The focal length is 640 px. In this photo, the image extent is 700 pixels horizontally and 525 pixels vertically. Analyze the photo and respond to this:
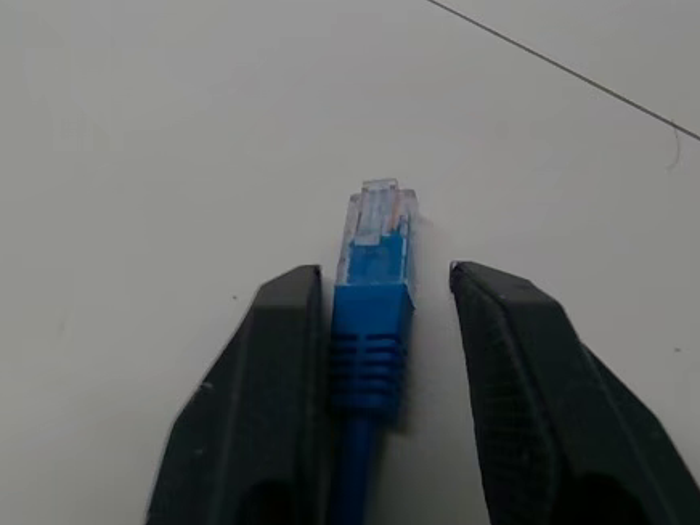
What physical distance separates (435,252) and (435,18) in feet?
0.226

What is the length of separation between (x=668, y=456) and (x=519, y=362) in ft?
0.053

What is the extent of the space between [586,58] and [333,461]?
106mm

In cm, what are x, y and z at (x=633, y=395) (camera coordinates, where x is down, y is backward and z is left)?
(1.4, -6.8, -3.0)

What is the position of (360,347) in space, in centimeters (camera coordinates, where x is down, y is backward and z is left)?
(1.2, -9.1, -0.1)

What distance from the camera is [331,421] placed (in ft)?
0.290

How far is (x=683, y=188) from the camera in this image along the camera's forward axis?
0.121 metres

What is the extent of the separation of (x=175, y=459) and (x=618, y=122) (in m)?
0.110

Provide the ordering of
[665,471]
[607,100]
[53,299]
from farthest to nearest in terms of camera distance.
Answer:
[607,100] > [53,299] > [665,471]

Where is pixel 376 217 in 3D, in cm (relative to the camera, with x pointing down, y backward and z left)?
(-0.8, -10.8, -0.4)

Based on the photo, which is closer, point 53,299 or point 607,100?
point 53,299

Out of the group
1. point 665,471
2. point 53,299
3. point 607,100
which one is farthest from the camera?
point 607,100

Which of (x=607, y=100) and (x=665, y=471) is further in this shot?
(x=607, y=100)

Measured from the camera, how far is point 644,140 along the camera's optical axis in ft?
0.420

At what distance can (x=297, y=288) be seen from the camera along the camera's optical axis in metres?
0.084

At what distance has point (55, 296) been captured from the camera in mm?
103

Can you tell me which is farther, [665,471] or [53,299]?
[53,299]

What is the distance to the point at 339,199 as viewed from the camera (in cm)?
11.5

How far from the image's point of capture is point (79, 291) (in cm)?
10.3

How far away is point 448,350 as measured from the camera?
0.102m

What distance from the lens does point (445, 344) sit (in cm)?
10.3

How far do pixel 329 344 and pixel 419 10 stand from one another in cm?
9.6

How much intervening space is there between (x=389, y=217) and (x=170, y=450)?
0.056 m
